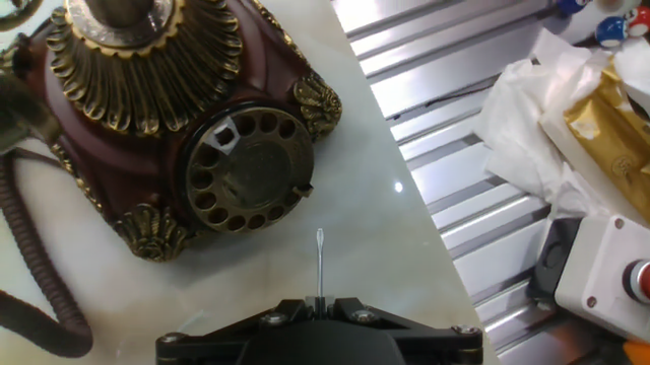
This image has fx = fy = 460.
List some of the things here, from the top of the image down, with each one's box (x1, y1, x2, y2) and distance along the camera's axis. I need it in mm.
- vintage rotary telephone: [0, 0, 342, 357]; 248 mm
- white tissue paper: [474, 30, 609, 218]; 384 mm
- gold foil package: [565, 66, 650, 222]; 354 mm

